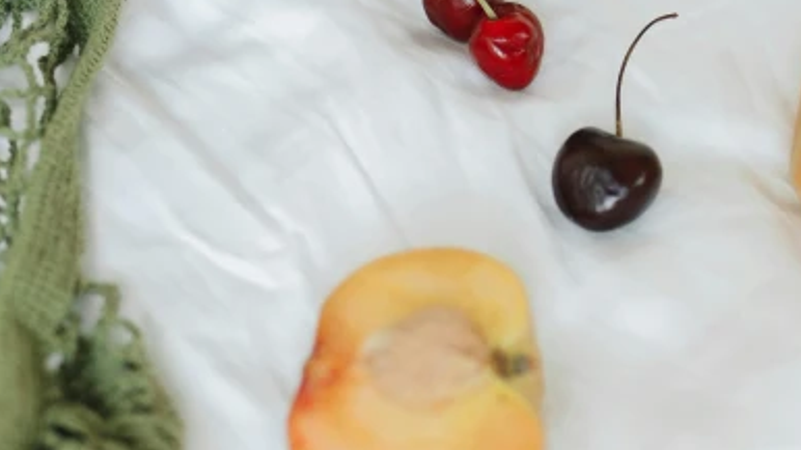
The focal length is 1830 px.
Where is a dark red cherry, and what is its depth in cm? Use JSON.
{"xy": [606, 169], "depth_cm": 41.5}
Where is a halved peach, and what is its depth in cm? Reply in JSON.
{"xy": [422, 392], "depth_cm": 37.3}
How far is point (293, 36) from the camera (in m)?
0.46
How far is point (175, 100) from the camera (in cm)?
44.4
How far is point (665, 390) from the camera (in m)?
0.40
